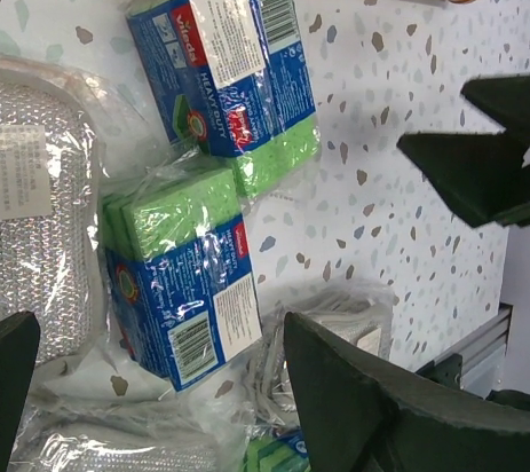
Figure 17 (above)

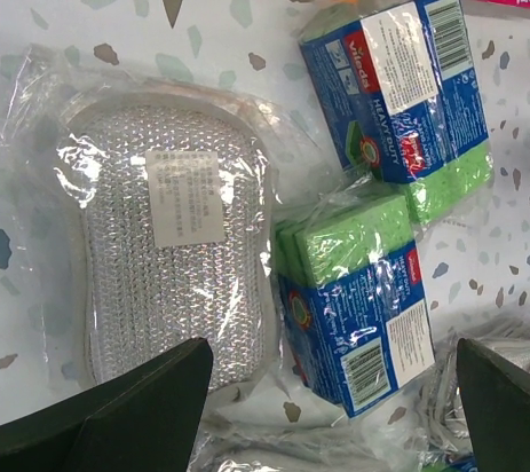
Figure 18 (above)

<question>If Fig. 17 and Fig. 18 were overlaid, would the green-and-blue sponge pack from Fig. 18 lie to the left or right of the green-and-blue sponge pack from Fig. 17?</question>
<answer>right</answer>
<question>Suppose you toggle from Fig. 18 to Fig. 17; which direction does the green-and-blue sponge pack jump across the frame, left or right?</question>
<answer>left</answer>
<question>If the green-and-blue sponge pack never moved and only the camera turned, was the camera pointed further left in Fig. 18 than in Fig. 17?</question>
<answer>yes</answer>
